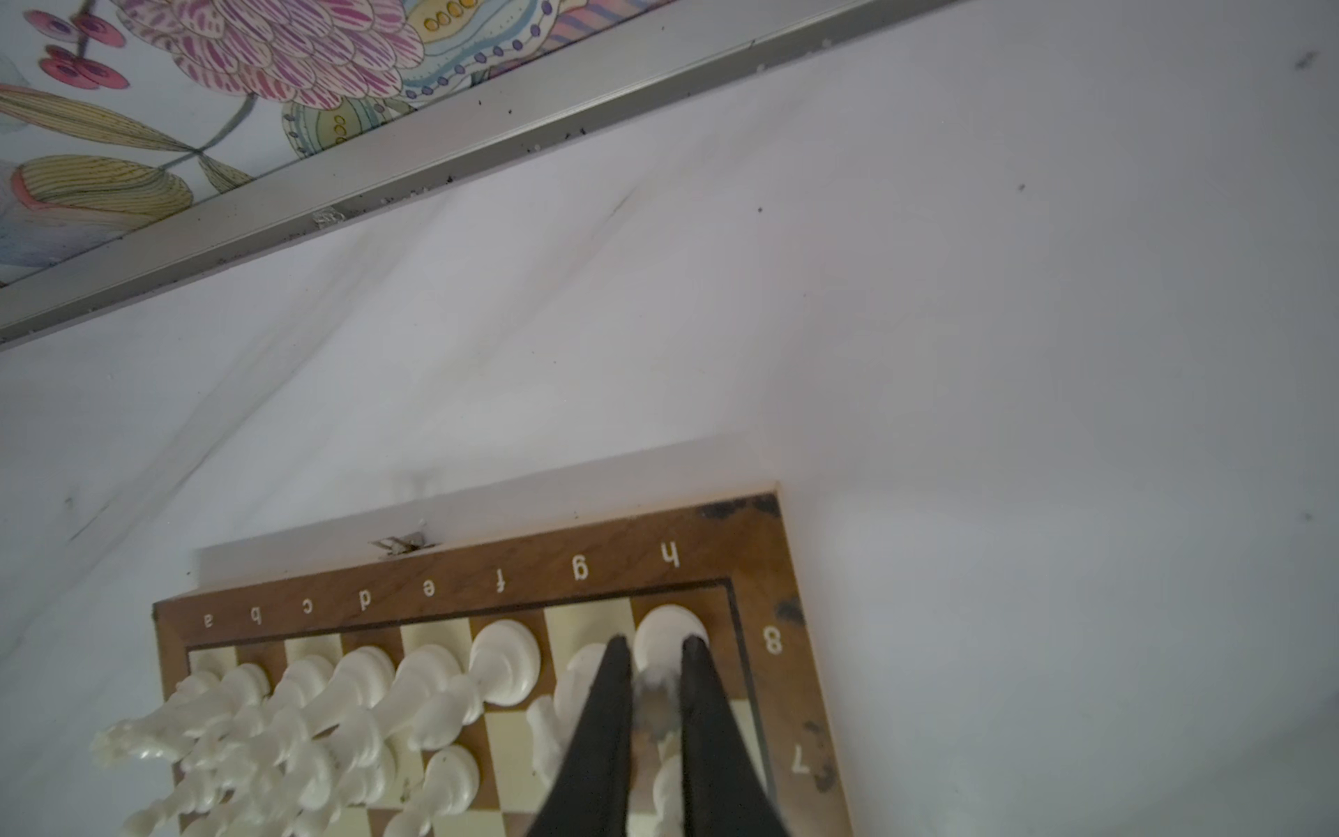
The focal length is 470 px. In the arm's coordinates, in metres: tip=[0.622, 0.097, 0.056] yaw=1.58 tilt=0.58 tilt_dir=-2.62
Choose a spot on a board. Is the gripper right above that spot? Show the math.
Board: at (579, 582)
Where the gripper would land: (665, 632)
Gap right in the picture ≈ -0.026 m
Gap up in the picture ≈ 0.005 m
Picture right, in the arm's axes = (cos(yaw), sin(yaw)) = (cos(1.58), sin(1.58)) = (-0.009, 1.000)
Picture up, in the arm's axes = (-sin(yaw), cos(yaw)) = (-1.000, -0.009)
Move = gap right × picture right + gap up × picture up = -0.026 × (-0.009, 1.000) + 0.005 × (-1.000, -0.009) = (-0.005, -0.026) m
New position = tip + move = (0.622, 0.097) + (-0.005, -0.026) = (0.617, 0.071) m
Length of the move = √((-0.005)² + (-0.026)²) = 0.026 m
Lined up (within 0.02 m)? 0.026 ≥ 0.02, so no
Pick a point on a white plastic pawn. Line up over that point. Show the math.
White plastic pawn: at (499, 681)
Where the gripper would land: (665, 632)
Gap right in the picture ≈ -0.042 m
Gap up in the picture ≈ -0.016 m
Picture right, in the arm's axes = (cos(yaw), sin(yaw)) = (cos(1.58), sin(1.58)) = (-0.009, 1.000)
Picture up, in the arm's axes = (-sin(yaw), cos(yaw)) = (-1.000, -0.009)
Move = gap right × picture right + gap up × picture up = -0.042 × (-0.009, 1.000) + (-0.016) × (-1.000, -0.009) = (0.016, -0.042) m
New position = tip + move = (0.622, 0.097) + (0.016, -0.042) = (0.638, 0.055) m
Length of the move = √(0.016² + (-0.042)²) = 0.045 m
Lined up to begin with (within 0.02 m)? 0.045 ≥ 0.02, so no
